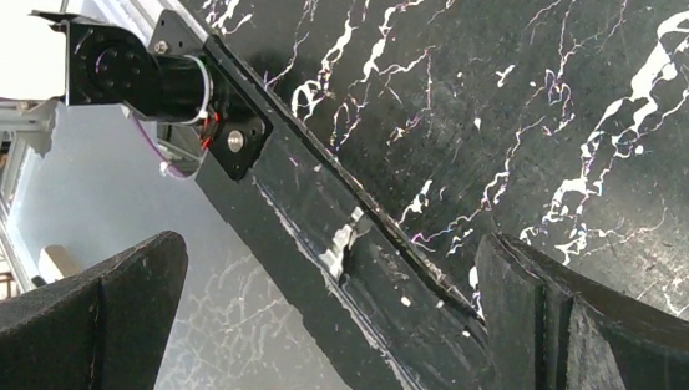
Behind the point at (x=617, y=76), at a greater camera distance, sits the point at (x=414, y=327), by 10.3 cm.
Relative to the camera, the point at (x=33, y=147) sits at a depth of 79.1 cm.
Judging by eye, the point at (x=278, y=100) is 47.1 cm from the camera.
The point at (x=380, y=275) is at a depth of 41.1 cm.
The distance from the camera to the point at (x=339, y=147) comes out to 42.4 cm.
From the viewpoint of this photo, the point at (x=395, y=294) is 40.5 cm away.
A straight line from the point at (x=339, y=147) to the point at (x=33, y=147) would be 58.1 cm long.
